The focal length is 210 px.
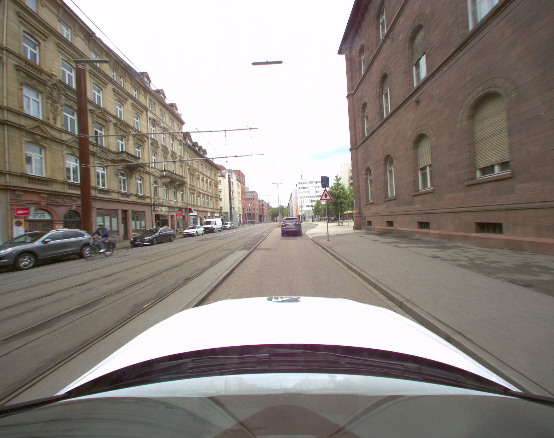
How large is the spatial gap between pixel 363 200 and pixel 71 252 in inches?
774

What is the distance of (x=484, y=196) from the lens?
7009 millimetres

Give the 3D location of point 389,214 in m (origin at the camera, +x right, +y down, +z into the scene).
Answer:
(6.86, -0.22, 13.05)

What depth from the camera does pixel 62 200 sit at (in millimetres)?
15411

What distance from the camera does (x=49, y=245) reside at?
1010 centimetres

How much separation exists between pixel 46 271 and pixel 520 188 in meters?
16.9

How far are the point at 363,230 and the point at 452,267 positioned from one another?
11955mm

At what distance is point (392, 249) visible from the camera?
7459 millimetres

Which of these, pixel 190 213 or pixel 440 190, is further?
pixel 190 213

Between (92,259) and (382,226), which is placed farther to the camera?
(382,226)

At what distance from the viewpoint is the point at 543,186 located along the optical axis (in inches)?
213

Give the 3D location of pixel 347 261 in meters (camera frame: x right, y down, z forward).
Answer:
(2.21, 1.41, 6.83)

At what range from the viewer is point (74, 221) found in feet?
54.3

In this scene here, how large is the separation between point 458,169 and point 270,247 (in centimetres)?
890

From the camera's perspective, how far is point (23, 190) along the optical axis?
13059mm

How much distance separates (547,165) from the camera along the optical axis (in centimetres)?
531

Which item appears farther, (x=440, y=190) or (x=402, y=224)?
(x=402, y=224)

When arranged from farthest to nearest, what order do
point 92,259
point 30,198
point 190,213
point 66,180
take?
point 190,213 → point 66,180 → point 30,198 → point 92,259

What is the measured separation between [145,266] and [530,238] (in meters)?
11.9

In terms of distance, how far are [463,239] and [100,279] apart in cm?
1211

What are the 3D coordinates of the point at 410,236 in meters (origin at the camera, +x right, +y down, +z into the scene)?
(6.65, 0.97, 10.67)

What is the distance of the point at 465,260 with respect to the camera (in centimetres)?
518

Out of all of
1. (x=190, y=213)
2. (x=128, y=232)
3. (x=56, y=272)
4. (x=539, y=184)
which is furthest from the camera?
(x=190, y=213)
